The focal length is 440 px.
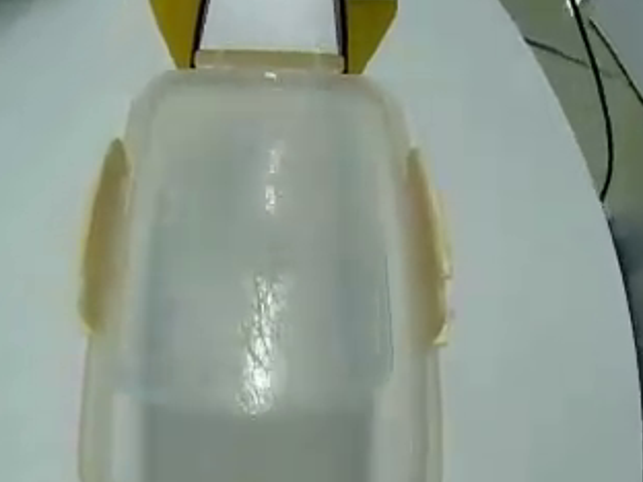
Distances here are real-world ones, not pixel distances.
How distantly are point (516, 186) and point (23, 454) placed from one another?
35.1 cm

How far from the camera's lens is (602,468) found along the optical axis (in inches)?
8.09

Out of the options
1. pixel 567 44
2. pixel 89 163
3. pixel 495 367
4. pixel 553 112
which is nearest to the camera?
pixel 495 367

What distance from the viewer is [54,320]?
0.205 meters

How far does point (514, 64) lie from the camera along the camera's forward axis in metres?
0.363

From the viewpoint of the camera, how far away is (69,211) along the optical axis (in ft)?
0.778

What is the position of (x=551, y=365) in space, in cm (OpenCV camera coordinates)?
(14.2, 6.6, 23.1)

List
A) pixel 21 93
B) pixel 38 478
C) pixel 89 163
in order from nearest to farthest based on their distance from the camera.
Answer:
pixel 38 478 < pixel 89 163 < pixel 21 93

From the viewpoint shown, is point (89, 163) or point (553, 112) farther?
point (553, 112)

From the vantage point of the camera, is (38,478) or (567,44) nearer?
(38,478)

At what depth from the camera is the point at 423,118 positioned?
0.304m

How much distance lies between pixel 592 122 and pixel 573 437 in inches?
75.16

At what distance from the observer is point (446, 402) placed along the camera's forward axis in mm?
212

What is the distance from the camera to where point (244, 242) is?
0.191m

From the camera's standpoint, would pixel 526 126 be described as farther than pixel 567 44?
No

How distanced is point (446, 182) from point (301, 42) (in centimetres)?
16.2

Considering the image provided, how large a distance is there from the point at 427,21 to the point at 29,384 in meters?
0.429

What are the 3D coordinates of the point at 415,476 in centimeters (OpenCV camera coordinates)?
(5.0, 11.4, 19.1)

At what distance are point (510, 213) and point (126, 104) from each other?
0.896 feet

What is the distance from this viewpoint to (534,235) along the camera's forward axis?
271 mm

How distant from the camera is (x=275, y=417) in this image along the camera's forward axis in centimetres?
16.2

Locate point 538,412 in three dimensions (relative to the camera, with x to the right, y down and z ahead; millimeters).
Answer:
(130, 91, 216)

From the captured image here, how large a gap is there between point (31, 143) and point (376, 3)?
0.822ft
